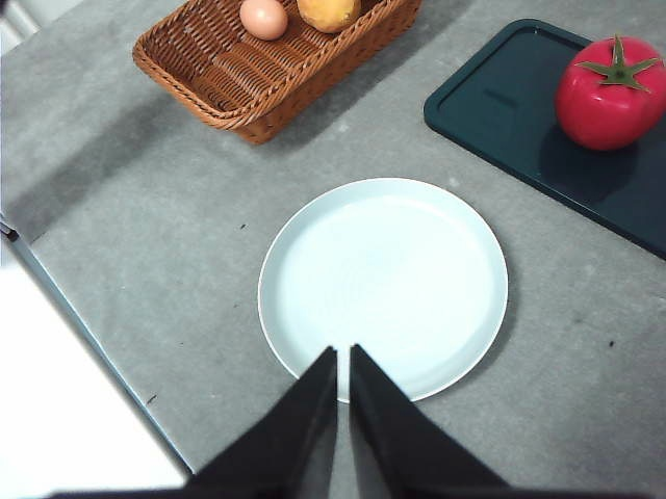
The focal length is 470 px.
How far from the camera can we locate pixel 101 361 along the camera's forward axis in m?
0.38

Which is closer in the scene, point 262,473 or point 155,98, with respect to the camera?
point 262,473

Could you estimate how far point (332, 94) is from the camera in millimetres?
481

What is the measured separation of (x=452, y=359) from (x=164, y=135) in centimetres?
37.2

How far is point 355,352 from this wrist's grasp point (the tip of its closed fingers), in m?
0.009

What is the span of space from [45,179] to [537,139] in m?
0.49

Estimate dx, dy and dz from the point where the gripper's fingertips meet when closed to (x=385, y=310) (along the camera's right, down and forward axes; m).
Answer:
(0.032, 0.017, 0.229)

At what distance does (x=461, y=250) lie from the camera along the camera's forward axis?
363mm

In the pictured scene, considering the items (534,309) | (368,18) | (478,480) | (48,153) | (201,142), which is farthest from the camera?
(48,153)

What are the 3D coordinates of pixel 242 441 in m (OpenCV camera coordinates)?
(-0.016, 0.032, 0.078)

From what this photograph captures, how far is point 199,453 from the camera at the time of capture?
1.085 ft

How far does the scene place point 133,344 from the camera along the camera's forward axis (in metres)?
0.38

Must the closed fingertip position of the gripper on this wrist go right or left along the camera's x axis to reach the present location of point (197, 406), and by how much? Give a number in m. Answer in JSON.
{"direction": "left", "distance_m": 0.107}

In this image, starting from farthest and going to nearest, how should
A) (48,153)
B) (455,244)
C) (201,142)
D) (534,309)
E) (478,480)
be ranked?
(48,153), (201,142), (455,244), (534,309), (478,480)

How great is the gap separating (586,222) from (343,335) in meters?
0.20

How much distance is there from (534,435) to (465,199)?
0.18 metres

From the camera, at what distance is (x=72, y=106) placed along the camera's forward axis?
555 millimetres

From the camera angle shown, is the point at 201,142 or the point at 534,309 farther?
the point at 201,142

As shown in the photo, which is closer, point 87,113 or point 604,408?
point 604,408

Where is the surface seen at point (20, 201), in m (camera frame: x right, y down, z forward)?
(-0.335, -0.049, 0.492)

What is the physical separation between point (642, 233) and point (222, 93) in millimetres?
412

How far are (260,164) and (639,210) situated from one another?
321 millimetres

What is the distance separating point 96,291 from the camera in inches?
16.38

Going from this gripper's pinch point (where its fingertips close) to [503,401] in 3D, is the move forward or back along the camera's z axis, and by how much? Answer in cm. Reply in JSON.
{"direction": "forward", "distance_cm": 18.6}

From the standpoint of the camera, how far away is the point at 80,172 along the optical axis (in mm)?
496

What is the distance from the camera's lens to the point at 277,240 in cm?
38.4

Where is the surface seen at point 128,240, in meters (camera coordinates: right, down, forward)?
(-0.198, -0.007, 0.438)
